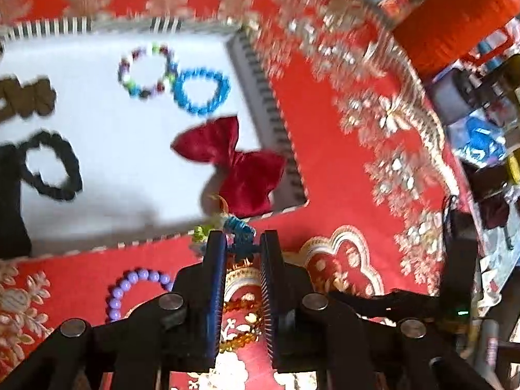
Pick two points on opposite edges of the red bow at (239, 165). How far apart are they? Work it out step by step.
Real span ≈ 9.8 cm
Edge pixels: (203, 124), (270, 200)
Span in the image = √((270 - 203)² + (200 - 124)²) = 101 px
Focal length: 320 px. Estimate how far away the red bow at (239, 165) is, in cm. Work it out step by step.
Depth = focal length · real span / span in the image = 320 · 9.8 / 101 = 31.0 cm
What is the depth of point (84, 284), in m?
0.22
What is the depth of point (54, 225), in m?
0.23
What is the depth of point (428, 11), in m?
0.45
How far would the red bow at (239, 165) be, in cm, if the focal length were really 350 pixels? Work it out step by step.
Depth = focal length · real span / span in the image = 350 · 9.8 / 101 = 34.0 cm
